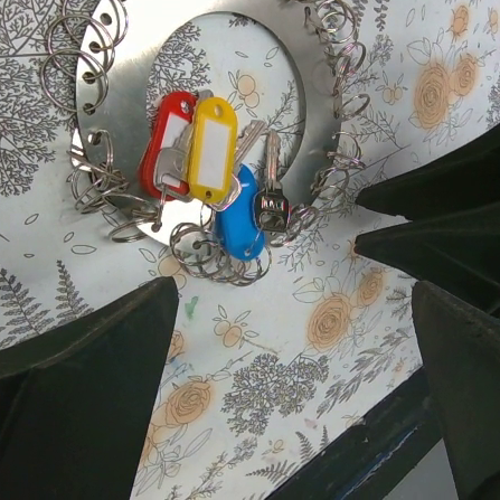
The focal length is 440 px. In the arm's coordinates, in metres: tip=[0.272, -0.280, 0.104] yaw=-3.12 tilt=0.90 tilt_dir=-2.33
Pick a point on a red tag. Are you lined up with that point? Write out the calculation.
Red tag: at (175, 116)
Where the gripper would land if lowered vertically: (181, 236)
Gap right in the image ≈ 0.000 m
Gap up in the image ≈ 0.055 m
Image right, in the arm's axes = (cos(yaw), sin(yaw)) = (cos(-3.12), sin(-3.12)) = (-1.000, -0.022)
Image up, in the arm's axes = (-sin(yaw), cos(yaw)) = (0.022, -1.000)
Move = gap right · image right + gap up · image up = 0.000 · (-1.000, -0.022) + 0.055 · (0.022, -1.000) = (0.001, -0.055) m
Goal = tip + move = (0.272, -0.280) + (0.001, -0.055) = (0.273, -0.335) m
Length of the move = √(0.001² + (-0.055)²) = 0.055 m
Lined up (within 0.02 m)? 0.055 ≥ 0.02, so no
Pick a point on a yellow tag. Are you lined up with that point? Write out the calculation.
Yellow tag: at (214, 119)
Where the gripper would land if lowered vertically: (181, 236)
Gap right in the image ≈ 0.017 m
Gap up in the image ≈ 0.054 m
Image right, in the arm's axes = (cos(yaw), sin(yaw)) = (cos(-3.12), sin(-3.12)) = (-1.000, -0.022)
Image up, in the arm's axes = (-sin(yaw), cos(yaw)) = (0.022, -1.000)
Move = gap right · image right + gap up · image up = 0.017 · (-1.000, -0.022) + 0.054 · (0.022, -1.000) = (-0.016, -0.054) m
Goal = tip + move = (0.272, -0.280) + (-0.016, -0.054) = (0.256, -0.334) m
Length of the move = √((-0.016)² + (-0.054)²) = 0.056 m
Lined up (within 0.02 m)? 0.056 ≥ 0.02, so no
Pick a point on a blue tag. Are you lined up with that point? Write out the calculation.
Blue tag: at (242, 237)
Where the gripper would land if lowered vertically: (181, 236)
Gap right in the image ≈ 0.026 m
Gap up in the image ≈ -0.002 m
Image right, in the arm's axes = (cos(yaw), sin(yaw)) = (cos(-3.12), sin(-3.12)) = (-1.000, -0.022)
Image up, in the arm's axes = (-sin(yaw), cos(yaw)) = (0.022, -1.000)
Move = gap right · image right + gap up · image up = 0.026 · (-1.000, -0.022) + (-0.002) · (0.022, -1.000) = (-0.026, 0.001) m
Goal = tip + move = (0.272, -0.280) + (-0.026, 0.001) = (0.246, -0.279) m
Length of the move = √((-0.026)² + 0.001²) = 0.026 m
Lined up (within 0.02 m)? 0.026 ≥ 0.02, so no
